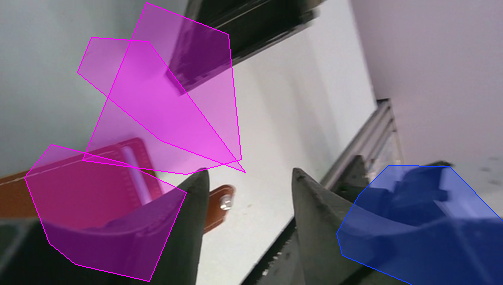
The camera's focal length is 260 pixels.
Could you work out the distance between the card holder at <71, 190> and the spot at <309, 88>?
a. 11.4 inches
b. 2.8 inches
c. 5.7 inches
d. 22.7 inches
a
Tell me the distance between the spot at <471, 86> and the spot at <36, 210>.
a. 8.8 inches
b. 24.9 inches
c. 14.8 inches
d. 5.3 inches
b
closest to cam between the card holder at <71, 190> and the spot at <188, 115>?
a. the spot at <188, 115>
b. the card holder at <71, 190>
b
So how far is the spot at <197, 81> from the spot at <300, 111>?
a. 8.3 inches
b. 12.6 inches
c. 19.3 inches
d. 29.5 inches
a
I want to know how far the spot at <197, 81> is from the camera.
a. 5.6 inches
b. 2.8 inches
a
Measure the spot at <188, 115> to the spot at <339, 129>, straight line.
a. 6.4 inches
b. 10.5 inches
b
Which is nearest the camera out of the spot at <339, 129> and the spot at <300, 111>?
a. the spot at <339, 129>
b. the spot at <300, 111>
b
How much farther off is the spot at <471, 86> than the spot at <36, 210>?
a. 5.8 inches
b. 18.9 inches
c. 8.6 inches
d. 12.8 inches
d
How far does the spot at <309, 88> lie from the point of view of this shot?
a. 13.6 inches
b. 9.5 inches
a
